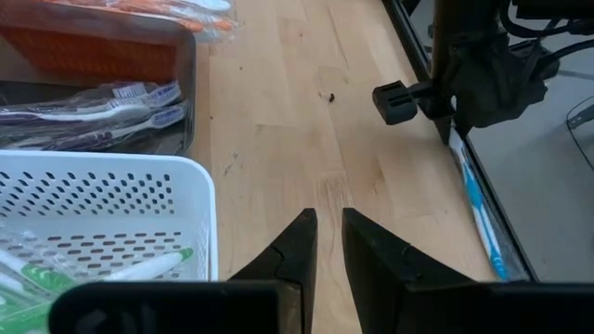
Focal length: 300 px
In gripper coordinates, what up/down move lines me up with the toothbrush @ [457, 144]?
The gripper's vertical error to the toothbrush @ [457, 144], expressed in its own frame, is 4.7 cm down.

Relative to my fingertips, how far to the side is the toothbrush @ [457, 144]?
18.4 cm right to line up with the toothbrush @ [457, 144].

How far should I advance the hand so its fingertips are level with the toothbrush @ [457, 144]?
The toothbrush @ [457, 144] is 26.0 cm ahead.

